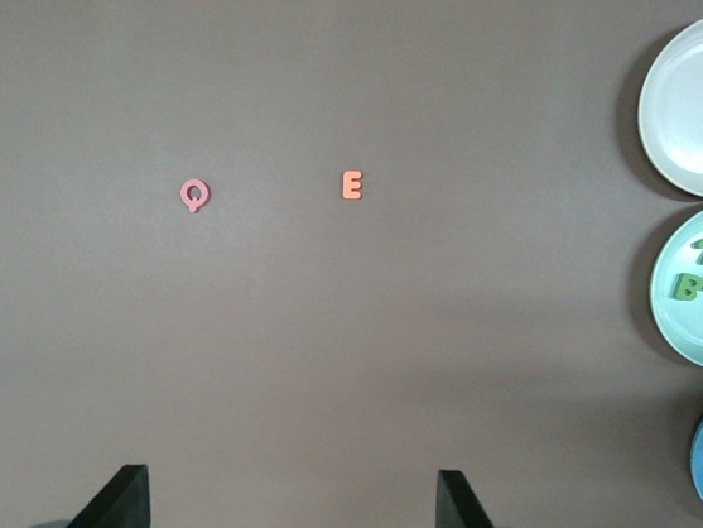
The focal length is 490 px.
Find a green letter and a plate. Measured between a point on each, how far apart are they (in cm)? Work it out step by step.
Green letter: at (689, 283), depth: about 57.1 cm
Plate: at (680, 113), depth: about 55.3 cm
Difference in the image plane: about 19.5 cm
Depth difference = 57.1 - 55.3 = 1.8 cm
Total distance = sqrt(difference in the image plane^2 + depth difference^2) = sqrt(19.5^2 + 1.8^2) = 19.6 cm
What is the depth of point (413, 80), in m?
0.567
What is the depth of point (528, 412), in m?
0.607
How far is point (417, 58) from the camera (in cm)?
56.4
